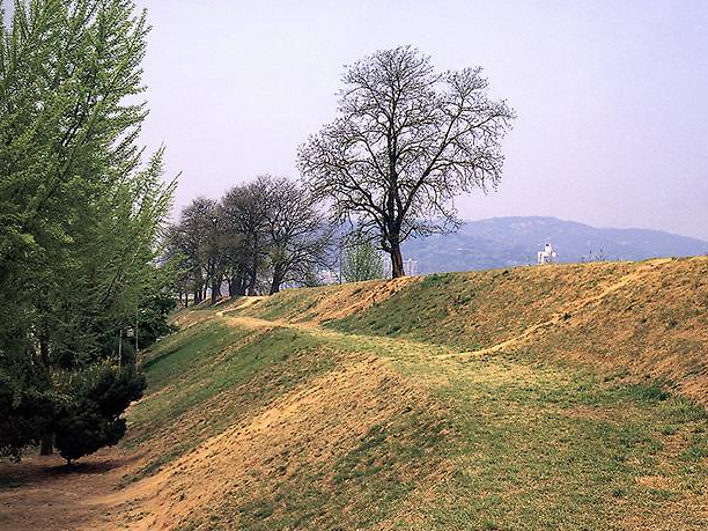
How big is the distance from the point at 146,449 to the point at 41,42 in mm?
18065

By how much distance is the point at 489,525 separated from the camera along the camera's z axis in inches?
358

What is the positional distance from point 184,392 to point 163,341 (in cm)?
2785

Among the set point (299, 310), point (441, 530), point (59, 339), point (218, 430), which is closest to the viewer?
point (441, 530)

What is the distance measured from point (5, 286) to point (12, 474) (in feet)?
51.4

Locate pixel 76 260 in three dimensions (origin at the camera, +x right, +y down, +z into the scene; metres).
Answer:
(-5.51, -0.09, 13.97)

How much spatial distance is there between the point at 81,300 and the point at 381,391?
24.8 feet

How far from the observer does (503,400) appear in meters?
14.3

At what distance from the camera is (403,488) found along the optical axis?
11.7 m

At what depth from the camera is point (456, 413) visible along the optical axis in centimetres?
1366

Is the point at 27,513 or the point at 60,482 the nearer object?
the point at 27,513

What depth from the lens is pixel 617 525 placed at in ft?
27.9

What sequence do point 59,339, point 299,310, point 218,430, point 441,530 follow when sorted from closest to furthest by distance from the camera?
point 441,530 < point 59,339 < point 218,430 < point 299,310

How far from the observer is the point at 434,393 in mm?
15324

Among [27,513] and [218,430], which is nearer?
[27,513]

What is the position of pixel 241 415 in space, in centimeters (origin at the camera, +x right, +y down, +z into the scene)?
(-394, 526, 2457)

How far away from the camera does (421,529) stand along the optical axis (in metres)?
9.67

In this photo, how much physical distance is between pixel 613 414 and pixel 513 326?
9.43 metres

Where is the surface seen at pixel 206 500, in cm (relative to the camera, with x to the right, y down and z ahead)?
(-361, 575, 1722)

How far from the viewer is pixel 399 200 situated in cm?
3916

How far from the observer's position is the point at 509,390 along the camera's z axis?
49.8 ft

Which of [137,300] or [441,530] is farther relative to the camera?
[137,300]

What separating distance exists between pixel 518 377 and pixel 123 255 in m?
10.7
